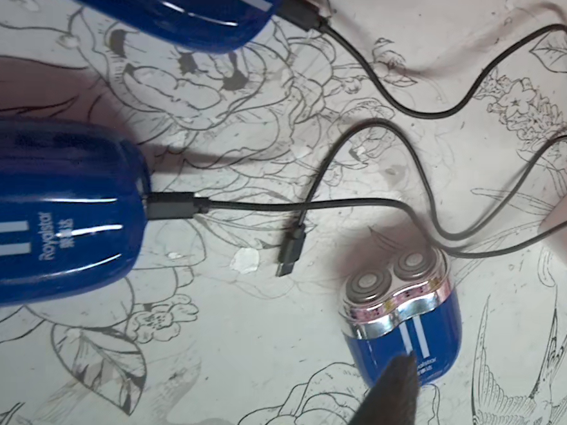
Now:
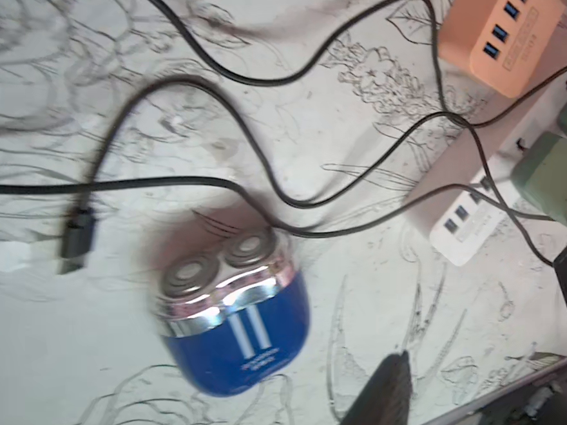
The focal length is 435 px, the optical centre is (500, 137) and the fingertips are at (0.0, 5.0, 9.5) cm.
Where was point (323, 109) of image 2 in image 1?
[473, 137]
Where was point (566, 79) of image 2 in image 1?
out of view
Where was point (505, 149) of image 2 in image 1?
out of view
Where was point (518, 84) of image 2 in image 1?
out of view
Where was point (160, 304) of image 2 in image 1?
[346, 308]
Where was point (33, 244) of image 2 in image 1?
[260, 251]
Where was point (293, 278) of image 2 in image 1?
[449, 294]
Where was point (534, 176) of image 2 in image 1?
out of view
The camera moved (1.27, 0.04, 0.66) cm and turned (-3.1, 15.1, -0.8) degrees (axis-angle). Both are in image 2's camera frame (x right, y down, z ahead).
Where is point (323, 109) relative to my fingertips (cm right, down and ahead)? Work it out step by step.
Match in image 1: (473, 137)
Lens distortion: small
Corrected for the turn = (473, 137) rotated by (3.1, -15.1, 0.8) degrees = (353, 111)
Shift in x = 353 − 323 = 30 px
Pixels from centre = 353 − 500 = -147 px
Depth = (focal length × move right − pixels from centre × move ahead) / shift = (435 × 1.27 − (-147) × 0.66) / 30 = (552.45 − (-97.02)) / 30 = 649.47 / 30 = 21.6 cm
Right of the camera = (x − centre x) × depth / focal length = (323 − 500) × 21.6 / 435 = -8.8 cm
Down from the camera = (y − centre y) × depth / focal length = (109 − 137) × 21.6 / 435 = -1.4 cm
Offset = (right, down, depth) − fingertips = (-8.8, -1.4, 21.6) − (0.0, 5.0, 9.5) = (-8.8, -6.4, 12.1) cm
Between the fingers? no
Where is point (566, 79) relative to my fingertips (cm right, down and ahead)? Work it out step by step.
Match in image 1: out of view, so can't triangulate
Depth by eye ≈ 27.7 cm
Right of the camera ≈ 4.2 cm
Down from the camera ≈ -3.4 cm
Offset = (right, down, depth) − fingertips = (4.2, -3.4, 27.7) − (0.0, 5.0, 9.5) = (4.2, -8.4, 18.2) cm
Between the fingers? no
